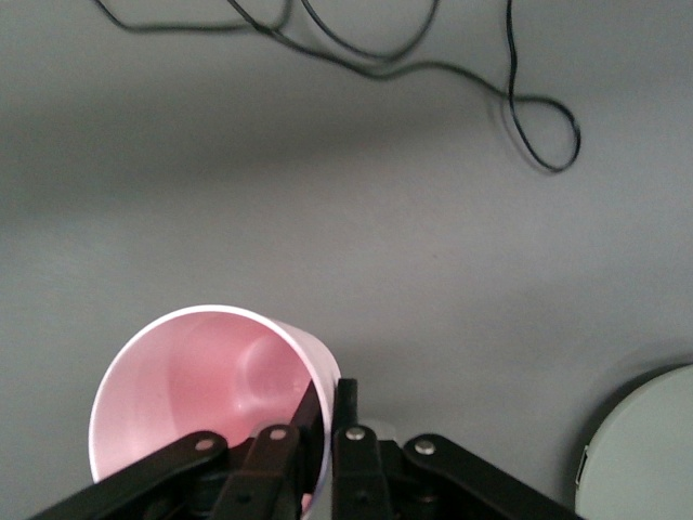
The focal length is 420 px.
**Point to a pink cup, then give the depth in cm.**
201,380, 20.5 centimetres

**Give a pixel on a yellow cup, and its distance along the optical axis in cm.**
I'd need a view that shows the yellow cup, and this one doesn't.

